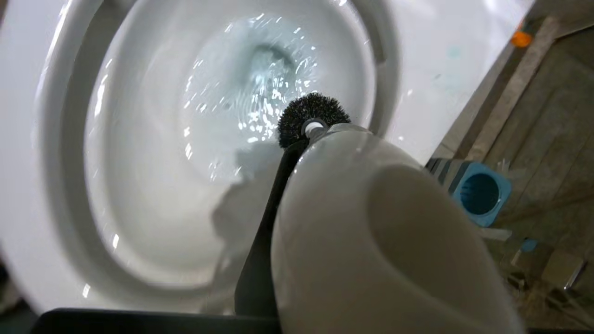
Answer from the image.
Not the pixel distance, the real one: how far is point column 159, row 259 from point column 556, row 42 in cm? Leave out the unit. 91.2
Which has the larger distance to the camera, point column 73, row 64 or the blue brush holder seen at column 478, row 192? blue brush holder seen at column 478, row 192
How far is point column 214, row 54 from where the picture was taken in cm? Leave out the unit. 38.7
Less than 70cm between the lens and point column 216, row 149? yes
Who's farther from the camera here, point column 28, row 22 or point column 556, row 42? point column 556, row 42
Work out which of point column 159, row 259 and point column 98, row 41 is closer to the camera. point column 98, row 41
